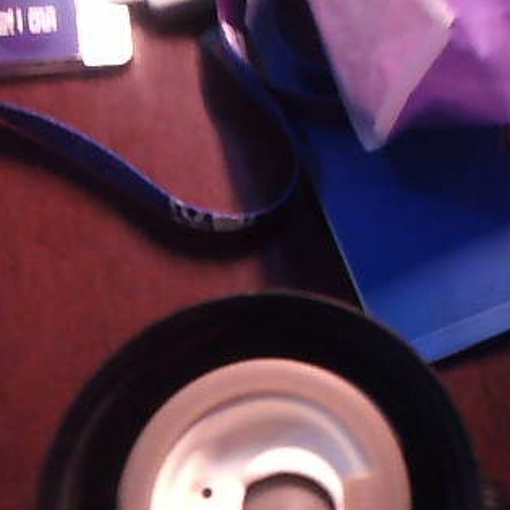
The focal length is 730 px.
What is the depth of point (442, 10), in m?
0.163
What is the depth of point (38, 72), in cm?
23.6
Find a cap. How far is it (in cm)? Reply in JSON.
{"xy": [266, 494], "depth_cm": 10.5}
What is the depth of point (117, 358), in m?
0.107
